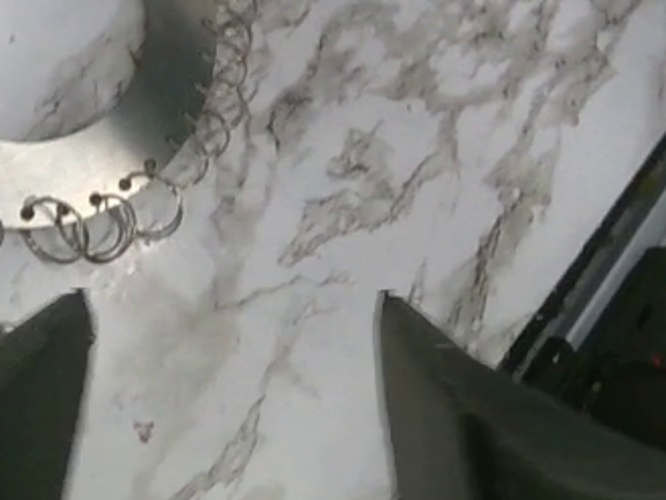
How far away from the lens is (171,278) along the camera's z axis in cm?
27.6

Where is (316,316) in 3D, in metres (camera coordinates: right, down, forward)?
(-0.007, 0.026, 0.314)

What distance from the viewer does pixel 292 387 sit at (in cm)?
30.8

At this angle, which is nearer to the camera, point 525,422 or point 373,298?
point 525,422

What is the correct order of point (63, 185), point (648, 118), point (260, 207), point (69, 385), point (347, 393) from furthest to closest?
point (648, 118)
point (347, 393)
point (260, 207)
point (63, 185)
point (69, 385)

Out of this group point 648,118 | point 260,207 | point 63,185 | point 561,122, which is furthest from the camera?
point 648,118

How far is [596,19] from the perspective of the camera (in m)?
0.419

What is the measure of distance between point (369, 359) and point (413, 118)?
4.10 inches

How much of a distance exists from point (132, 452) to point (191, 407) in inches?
1.01

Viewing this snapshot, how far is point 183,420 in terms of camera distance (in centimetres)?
28.0

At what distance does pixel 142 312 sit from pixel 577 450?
210 millimetres

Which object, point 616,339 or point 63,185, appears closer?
point 63,185

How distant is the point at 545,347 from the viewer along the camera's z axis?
398mm

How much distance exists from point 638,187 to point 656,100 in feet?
0.171

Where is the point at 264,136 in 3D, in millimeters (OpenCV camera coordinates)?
(-26, -43, 298)

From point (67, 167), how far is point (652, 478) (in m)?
0.219

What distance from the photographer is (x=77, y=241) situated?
255mm

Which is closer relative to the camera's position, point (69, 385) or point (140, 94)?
point (69, 385)

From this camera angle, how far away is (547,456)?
7.8cm

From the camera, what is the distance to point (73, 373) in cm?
13.1

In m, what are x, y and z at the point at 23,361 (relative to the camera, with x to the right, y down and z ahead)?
(-0.042, 0.015, 0.105)

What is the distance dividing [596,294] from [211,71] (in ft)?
0.796

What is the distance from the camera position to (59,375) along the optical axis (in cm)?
12.2
